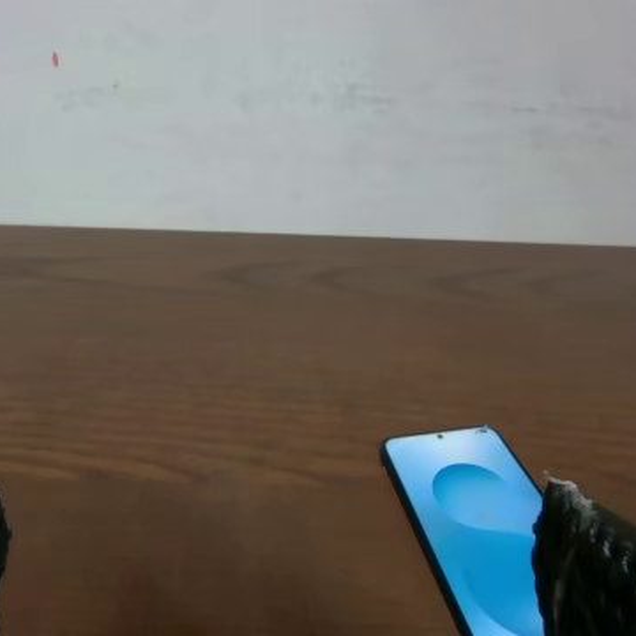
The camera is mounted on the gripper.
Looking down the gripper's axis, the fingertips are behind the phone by 17 cm.
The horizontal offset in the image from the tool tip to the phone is 10 cm to the right.
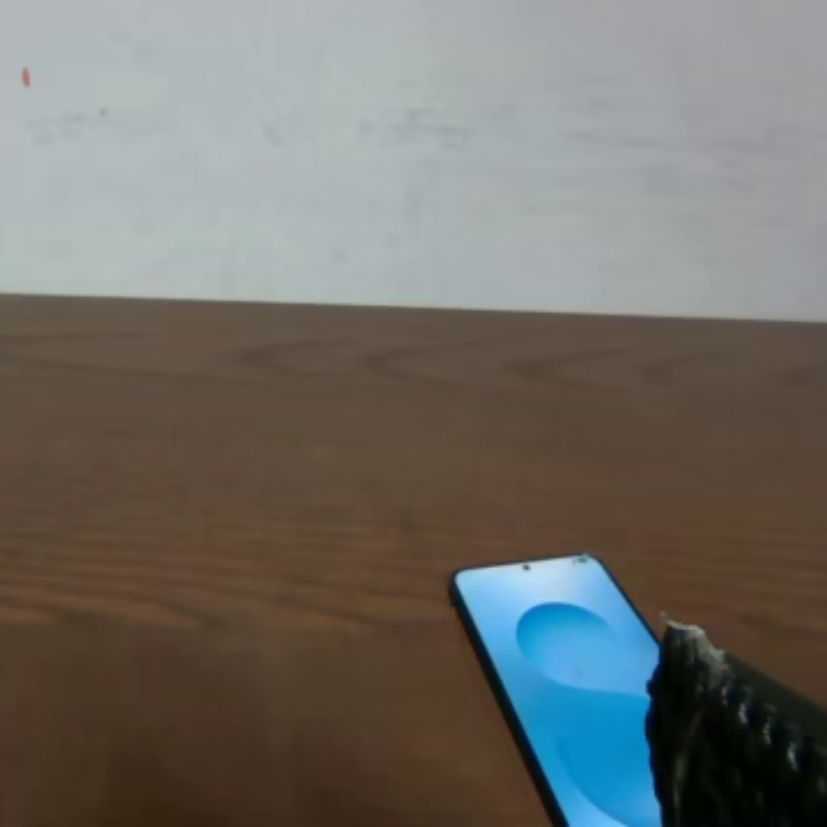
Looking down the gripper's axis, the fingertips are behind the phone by 17 cm.
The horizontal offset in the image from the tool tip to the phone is 10 cm to the right.
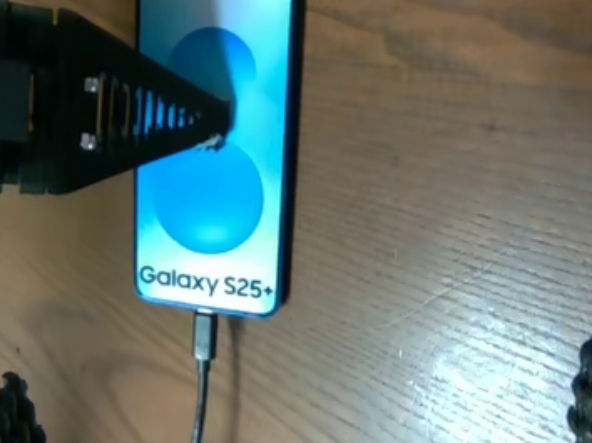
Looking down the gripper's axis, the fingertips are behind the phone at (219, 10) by 19 cm.
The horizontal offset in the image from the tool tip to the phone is 3 cm to the left.
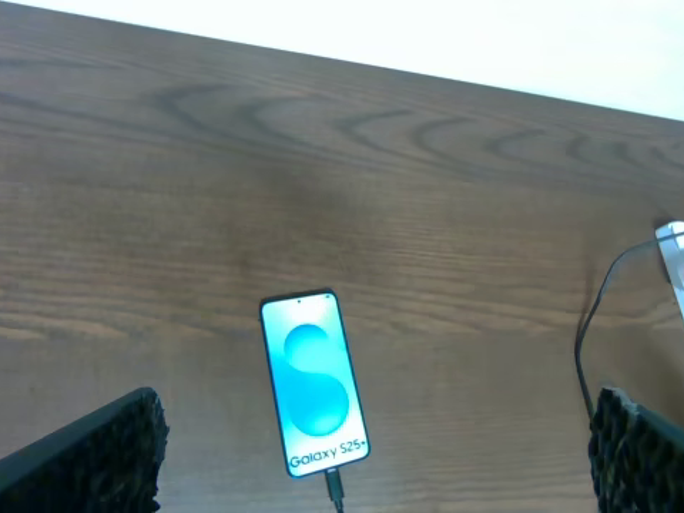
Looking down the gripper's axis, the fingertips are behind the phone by 26 cm.
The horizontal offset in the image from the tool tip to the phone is 6 cm to the left.
